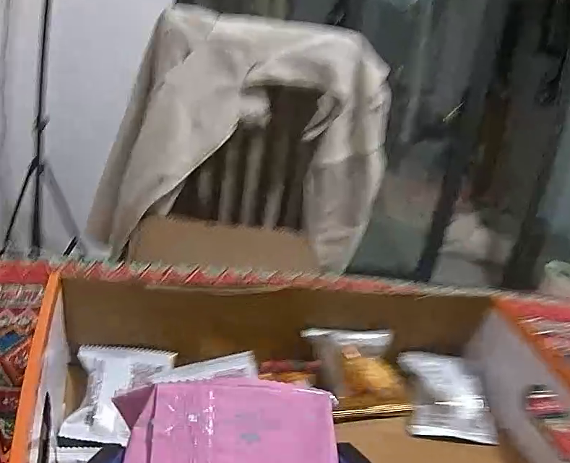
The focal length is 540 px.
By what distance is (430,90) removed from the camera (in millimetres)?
2328

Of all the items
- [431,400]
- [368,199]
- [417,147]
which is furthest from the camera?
[417,147]

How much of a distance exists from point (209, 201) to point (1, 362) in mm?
849

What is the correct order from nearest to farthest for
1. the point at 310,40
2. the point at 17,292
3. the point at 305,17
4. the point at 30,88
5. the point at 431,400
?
the point at 431,400
the point at 17,292
the point at 310,40
the point at 30,88
the point at 305,17

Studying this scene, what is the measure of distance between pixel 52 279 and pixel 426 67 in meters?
2.30

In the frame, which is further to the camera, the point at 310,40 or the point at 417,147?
the point at 417,147

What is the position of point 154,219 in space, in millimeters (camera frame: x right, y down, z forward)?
(-263, -28, 1080)

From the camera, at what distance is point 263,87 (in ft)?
3.50

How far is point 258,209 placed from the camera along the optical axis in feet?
3.85

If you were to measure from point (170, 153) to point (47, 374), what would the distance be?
0.83m

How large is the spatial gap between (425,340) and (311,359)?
0.09 metres

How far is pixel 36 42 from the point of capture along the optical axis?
1.35 m

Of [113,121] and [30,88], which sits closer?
[30,88]

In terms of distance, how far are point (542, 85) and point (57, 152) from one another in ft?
8.23

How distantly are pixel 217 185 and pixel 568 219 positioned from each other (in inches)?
75.32

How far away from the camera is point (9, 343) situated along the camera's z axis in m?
0.33

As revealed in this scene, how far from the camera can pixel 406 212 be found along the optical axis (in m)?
2.23

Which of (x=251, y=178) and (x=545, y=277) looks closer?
(x=251, y=178)

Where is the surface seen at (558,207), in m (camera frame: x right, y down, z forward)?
(1.276, -0.154, 2.296)

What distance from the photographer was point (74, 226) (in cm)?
163.8

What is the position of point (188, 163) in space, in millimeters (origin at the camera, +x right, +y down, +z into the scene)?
(-187, -136, 1047)

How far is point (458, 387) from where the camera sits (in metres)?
0.36

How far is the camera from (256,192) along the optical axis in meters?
1.16
